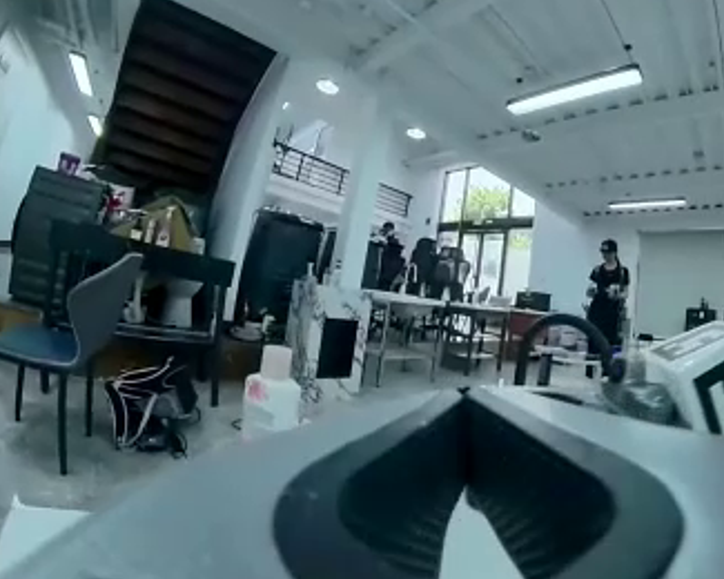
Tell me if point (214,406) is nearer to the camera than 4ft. no
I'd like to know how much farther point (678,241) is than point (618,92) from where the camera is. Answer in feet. 4.8ft
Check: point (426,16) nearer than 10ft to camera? yes
